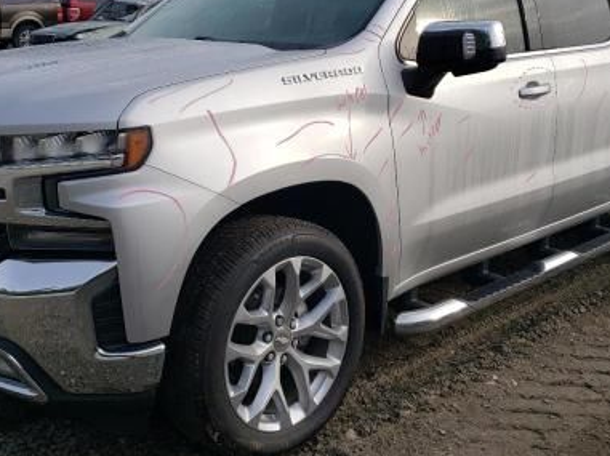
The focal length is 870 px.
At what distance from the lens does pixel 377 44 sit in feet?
10.6

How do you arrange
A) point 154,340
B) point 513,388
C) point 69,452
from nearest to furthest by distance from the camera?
point 154,340
point 69,452
point 513,388

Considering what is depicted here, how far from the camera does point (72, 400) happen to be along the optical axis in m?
2.65

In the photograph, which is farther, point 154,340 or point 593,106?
point 593,106

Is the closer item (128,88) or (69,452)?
(128,88)

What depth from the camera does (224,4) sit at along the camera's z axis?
155 inches

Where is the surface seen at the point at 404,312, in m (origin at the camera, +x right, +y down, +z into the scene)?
(0.39, 0.33, 3.47)

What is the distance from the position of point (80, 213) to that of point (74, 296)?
24 centimetres

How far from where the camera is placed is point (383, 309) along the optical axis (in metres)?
3.38

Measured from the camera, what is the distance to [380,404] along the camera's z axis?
3.50 meters

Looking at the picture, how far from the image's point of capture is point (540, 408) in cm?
352

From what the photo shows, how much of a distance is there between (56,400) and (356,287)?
43.3 inches

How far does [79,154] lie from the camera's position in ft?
8.16

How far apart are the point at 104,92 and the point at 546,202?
229cm

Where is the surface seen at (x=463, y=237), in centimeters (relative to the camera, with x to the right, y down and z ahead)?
(66, 4, 363)

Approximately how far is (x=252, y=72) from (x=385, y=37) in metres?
0.67

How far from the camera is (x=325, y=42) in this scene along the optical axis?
330cm

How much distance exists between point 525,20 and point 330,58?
1374 mm

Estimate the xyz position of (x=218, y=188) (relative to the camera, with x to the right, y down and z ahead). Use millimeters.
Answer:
(-262, -122, 2644)

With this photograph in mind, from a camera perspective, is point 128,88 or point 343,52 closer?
point 128,88

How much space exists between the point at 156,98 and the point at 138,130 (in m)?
0.13

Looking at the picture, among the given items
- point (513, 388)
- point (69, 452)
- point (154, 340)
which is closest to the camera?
point (154, 340)

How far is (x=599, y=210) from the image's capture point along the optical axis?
4.61 metres
